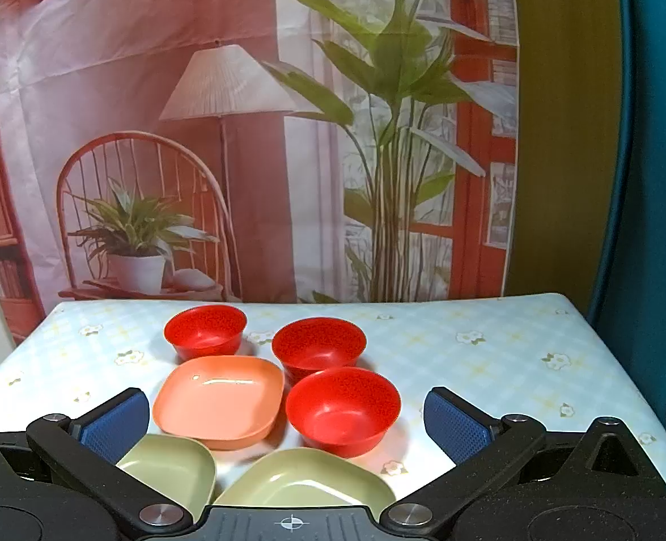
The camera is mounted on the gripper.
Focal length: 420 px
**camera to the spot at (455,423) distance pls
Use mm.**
That's 108 mm.

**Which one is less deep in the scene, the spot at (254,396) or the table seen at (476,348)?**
The spot at (254,396) sits closer.

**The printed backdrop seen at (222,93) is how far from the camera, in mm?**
About 653 mm from the camera.

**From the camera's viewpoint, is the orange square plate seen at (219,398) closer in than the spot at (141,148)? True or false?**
true

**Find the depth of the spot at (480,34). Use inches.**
22.7 in from the camera.

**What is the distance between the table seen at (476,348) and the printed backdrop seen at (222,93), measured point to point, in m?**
Roughly 0.566 m in a straight line.

